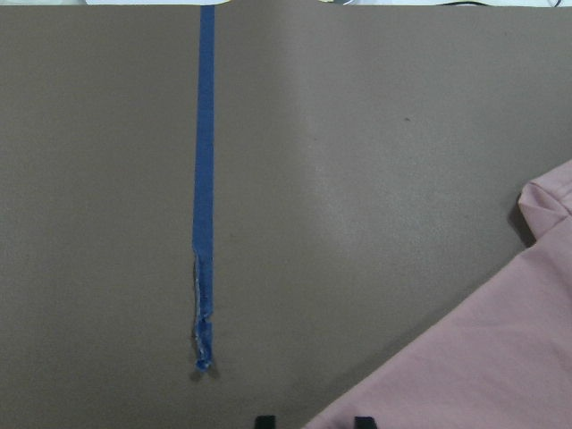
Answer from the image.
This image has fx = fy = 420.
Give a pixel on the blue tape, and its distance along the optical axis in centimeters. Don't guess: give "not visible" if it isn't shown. (x=205, y=179), 22 cm
